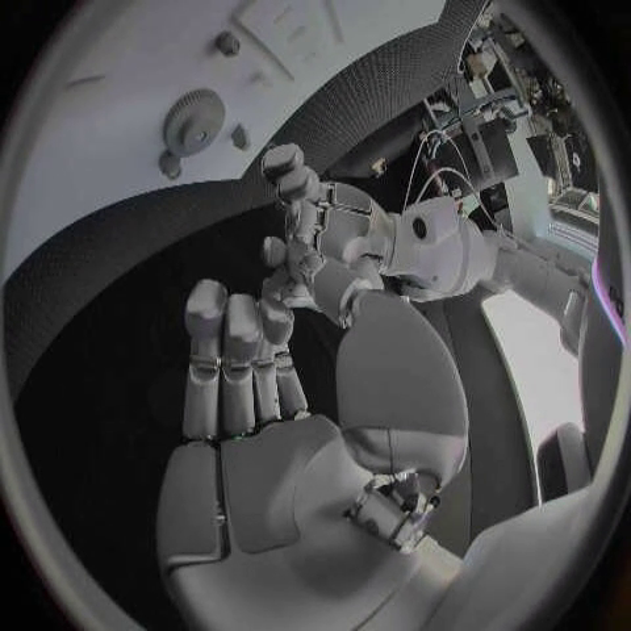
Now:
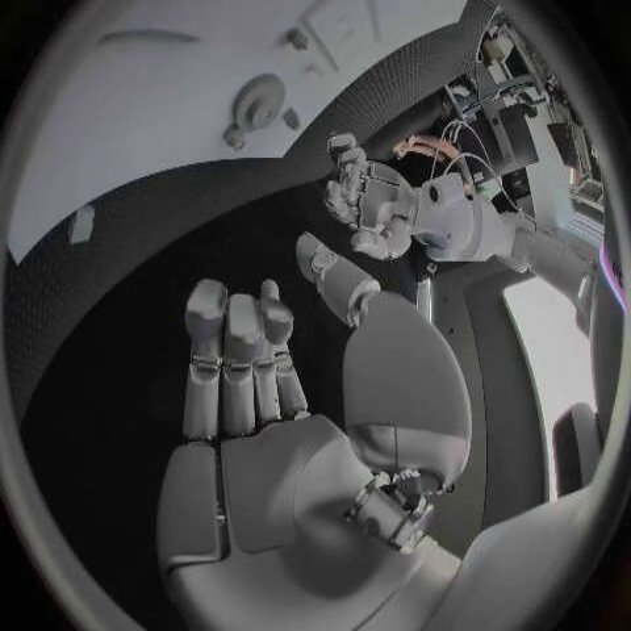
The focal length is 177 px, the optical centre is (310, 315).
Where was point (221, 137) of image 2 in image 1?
[155, 165]
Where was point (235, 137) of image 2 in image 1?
[170, 164]
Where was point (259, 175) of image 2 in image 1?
[216, 198]
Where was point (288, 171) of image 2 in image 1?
[251, 191]
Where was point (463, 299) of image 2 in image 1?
[441, 312]
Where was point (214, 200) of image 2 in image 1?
[166, 228]
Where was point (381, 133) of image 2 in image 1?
[359, 150]
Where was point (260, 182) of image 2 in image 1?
[219, 204]
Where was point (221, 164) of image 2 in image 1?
[165, 192]
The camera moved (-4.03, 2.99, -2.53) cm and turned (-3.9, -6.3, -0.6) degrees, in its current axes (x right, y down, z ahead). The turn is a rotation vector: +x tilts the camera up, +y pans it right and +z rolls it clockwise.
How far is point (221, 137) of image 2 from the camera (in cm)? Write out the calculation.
Same point in image 1: (155, 165)
Lens distortion: too large to triangulate
Depth by eye ≈ 14.5 cm
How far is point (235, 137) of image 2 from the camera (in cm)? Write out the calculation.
Same point in image 1: (170, 164)
Lens distortion: too large to triangulate
Depth by eye ≈ 14.5 cm
